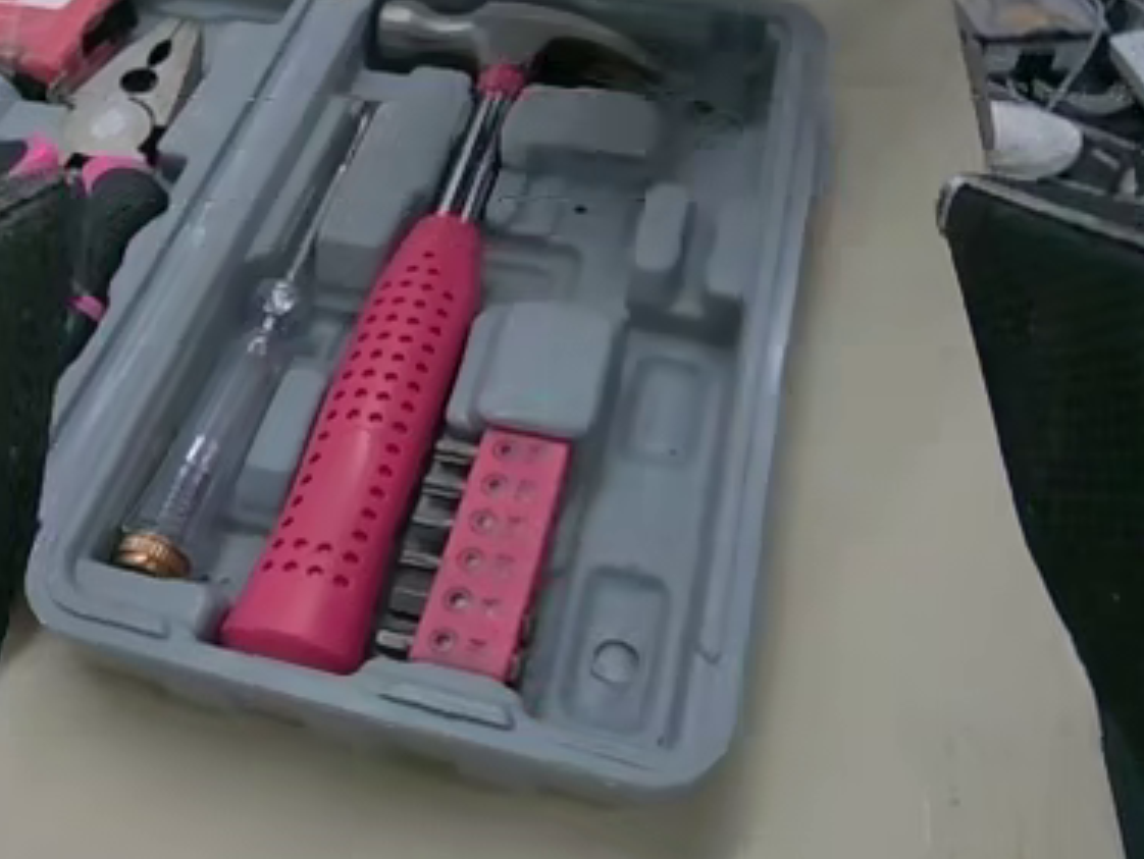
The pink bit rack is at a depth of 20 cm.
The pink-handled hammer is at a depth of 21 cm.
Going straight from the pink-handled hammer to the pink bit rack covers 3 cm.
